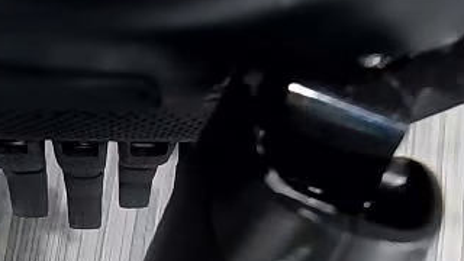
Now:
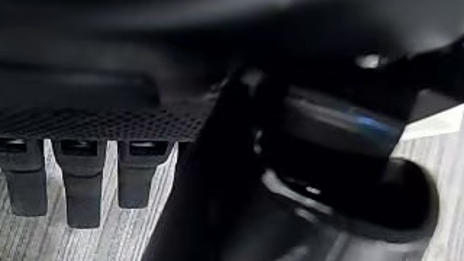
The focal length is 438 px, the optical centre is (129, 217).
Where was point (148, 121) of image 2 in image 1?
on the gripper
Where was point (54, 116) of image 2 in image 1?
on the gripper
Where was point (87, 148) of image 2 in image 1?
on the gripper
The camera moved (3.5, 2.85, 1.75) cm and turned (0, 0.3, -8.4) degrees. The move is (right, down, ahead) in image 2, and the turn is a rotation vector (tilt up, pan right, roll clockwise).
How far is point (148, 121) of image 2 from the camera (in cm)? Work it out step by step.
Same point in image 1: it moves with the camera, so can't triangulate
Depth by eye ≈ 7.6 cm
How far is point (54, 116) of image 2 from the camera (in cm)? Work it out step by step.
Same point in image 1: it moves with the camera, so can't triangulate
Depth by eye ≈ 7.8 cm
